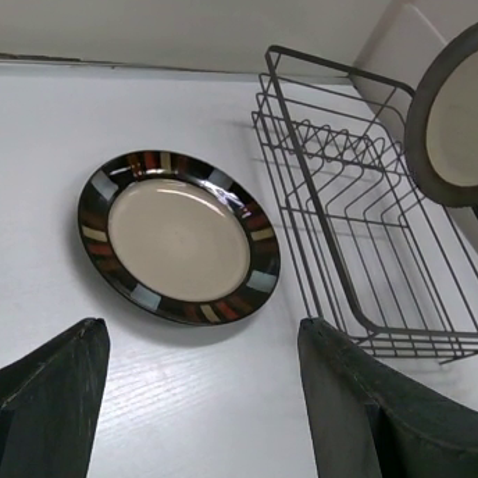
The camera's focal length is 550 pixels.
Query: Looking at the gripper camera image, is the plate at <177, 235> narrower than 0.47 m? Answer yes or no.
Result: Yes
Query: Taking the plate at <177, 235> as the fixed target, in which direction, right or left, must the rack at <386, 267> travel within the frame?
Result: Left
